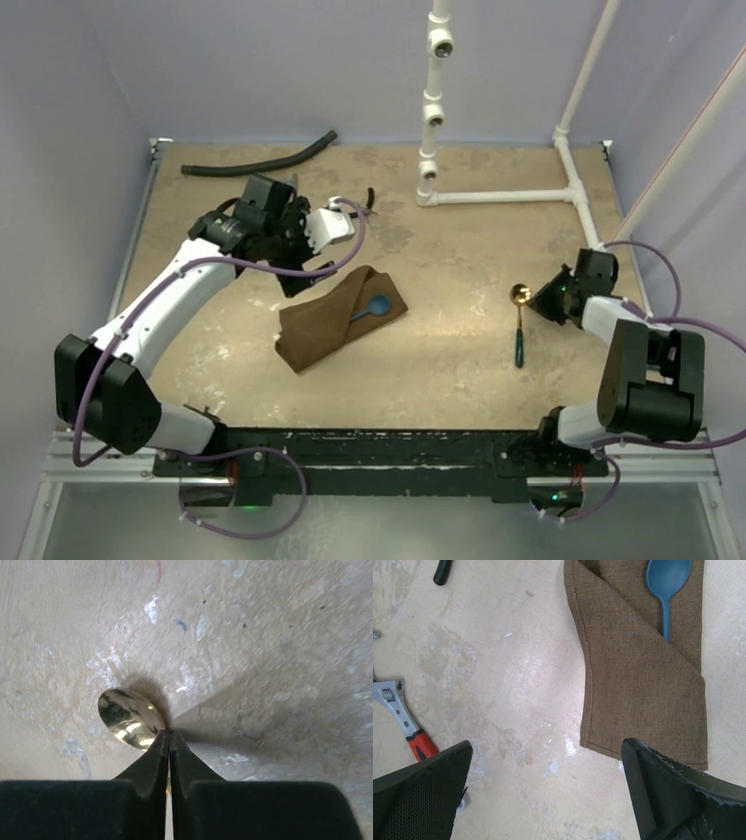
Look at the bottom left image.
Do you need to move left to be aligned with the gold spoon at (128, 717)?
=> yes
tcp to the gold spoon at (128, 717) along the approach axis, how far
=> 0.7 centimetres
